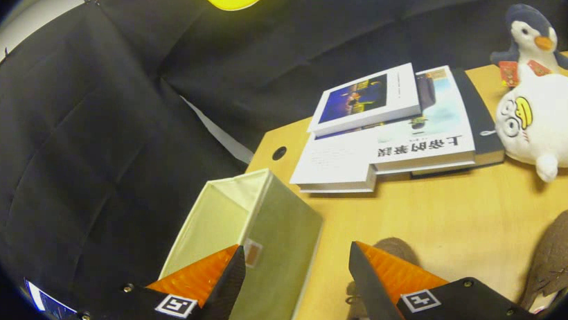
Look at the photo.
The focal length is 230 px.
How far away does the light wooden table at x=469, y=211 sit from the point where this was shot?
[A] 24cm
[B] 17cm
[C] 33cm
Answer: A
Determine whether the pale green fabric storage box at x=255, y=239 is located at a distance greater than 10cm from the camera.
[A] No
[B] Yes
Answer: B
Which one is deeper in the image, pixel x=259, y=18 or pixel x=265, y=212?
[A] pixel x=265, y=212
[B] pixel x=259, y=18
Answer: B
